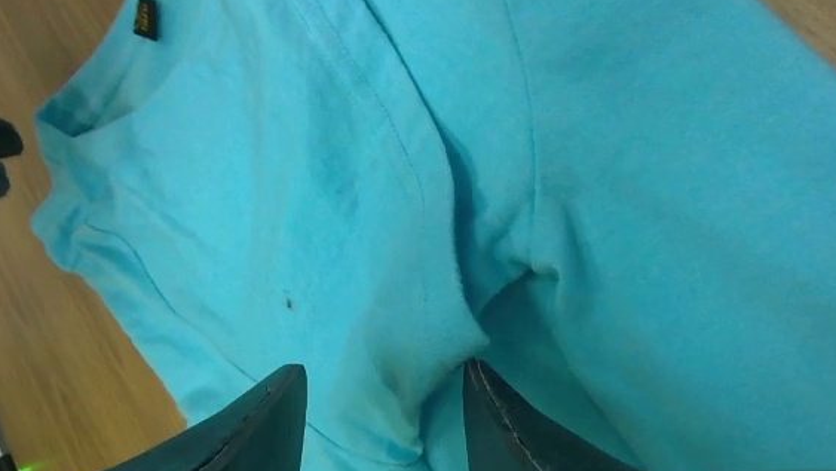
Is the small dark label at column 144, row 21 more or less of a hazard to an arm working on the left side of the view than to one on the right? Return JSON.
Answer: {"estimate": "more"}
As the wrist camera sees it, which direction, left or right, brings the gripper toward contact with the small dark label at column 144, row 21? Return JSON.
Answer: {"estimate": "left"}
